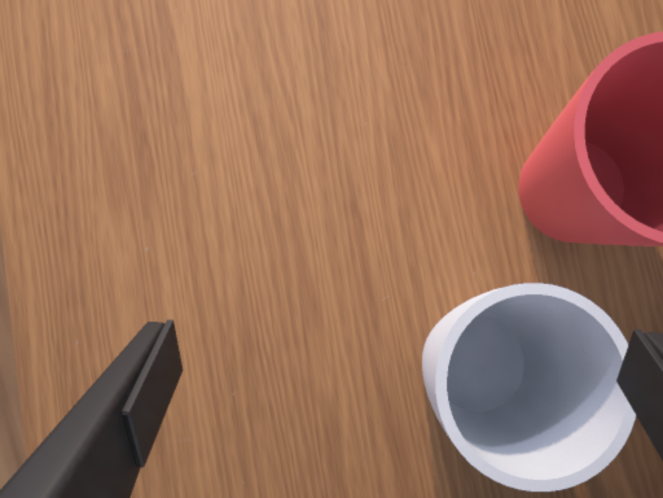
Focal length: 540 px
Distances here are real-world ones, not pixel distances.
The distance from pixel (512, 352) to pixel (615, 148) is 8.6 centimeters.
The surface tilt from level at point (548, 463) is 86 degrees.
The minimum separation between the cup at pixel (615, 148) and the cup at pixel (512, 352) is 2.1 centimeters.
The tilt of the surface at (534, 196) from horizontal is 82 degrees.
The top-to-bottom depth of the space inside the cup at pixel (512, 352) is 5.7 centimeters.
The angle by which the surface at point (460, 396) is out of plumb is 90 degrees.
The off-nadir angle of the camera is 6 degrees.
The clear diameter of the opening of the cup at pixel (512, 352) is 4.8 centimeters.
